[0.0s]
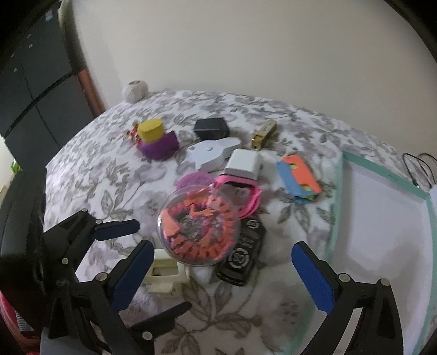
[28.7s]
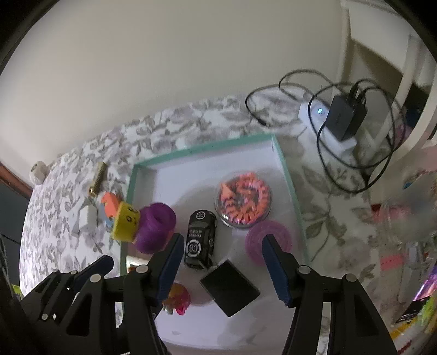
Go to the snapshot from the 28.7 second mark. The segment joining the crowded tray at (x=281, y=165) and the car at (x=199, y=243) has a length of 14 cm.
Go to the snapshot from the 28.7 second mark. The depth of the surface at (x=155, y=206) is 17 cm.
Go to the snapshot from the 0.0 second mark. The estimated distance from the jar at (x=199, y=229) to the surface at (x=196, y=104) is 39 cm.
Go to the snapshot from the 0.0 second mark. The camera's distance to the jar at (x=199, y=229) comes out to 13 cm.
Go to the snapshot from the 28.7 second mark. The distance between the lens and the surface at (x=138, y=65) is 27 cm.
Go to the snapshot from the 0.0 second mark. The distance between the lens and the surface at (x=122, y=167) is 28 cm.
